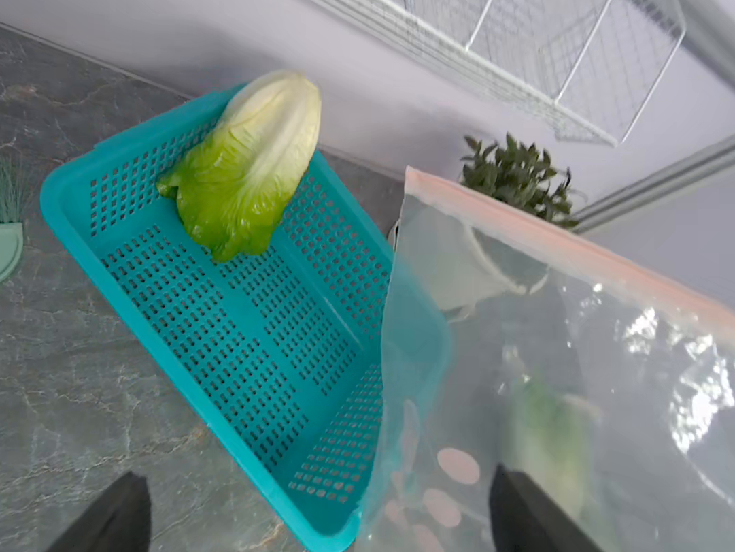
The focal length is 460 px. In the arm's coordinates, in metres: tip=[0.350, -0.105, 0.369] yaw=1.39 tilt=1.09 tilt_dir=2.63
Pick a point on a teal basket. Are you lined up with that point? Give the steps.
Teal basket: at (262, 331)
Going straight down, the gripper lands at: (68, 521)
Gap right in the picture: about 0.153 m
Gap up in the picture: about 0.171 m
Picture right, in the arm's axes = (cos(yaw), sin(yaw)) = (cos(1.39), sin(1.39)) = (0.180, 0.984)
Picture up, in the arm's axes = (-sin(yaw), cos(yaw)) = (-0.984, 0.180)
Move = gap right * picture right + gap up * picture up = 0.153 * (0.180, 0.984) + 0.171 * (-0.984, 0.180) = (-0.141, 0.181) m
Target = tip + move = (0.350, -0.105) + (-0.141, 0.181) = (0.209, 0.076) m
Distance to move = sqrt((-0.141)^2 + 0.181^2) = 0.229 m
Lined up (within 0.02 m)? 0.229 >= 0.02, so no
